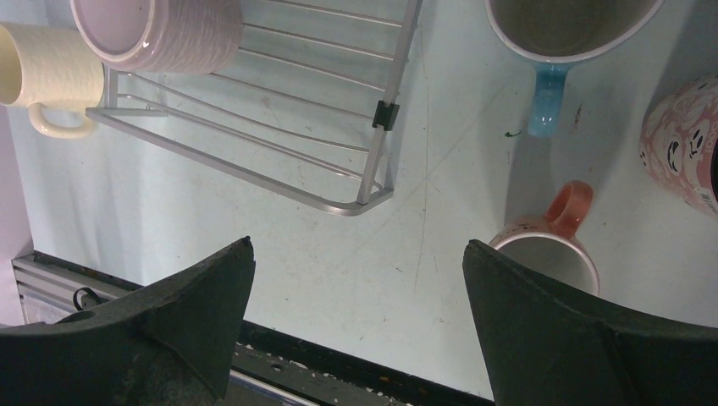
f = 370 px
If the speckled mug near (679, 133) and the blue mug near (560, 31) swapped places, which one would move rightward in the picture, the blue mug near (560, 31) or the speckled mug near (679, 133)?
the blue mug

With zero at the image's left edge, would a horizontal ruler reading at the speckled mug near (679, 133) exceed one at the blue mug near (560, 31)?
yes

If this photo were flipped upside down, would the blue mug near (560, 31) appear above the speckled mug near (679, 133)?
no

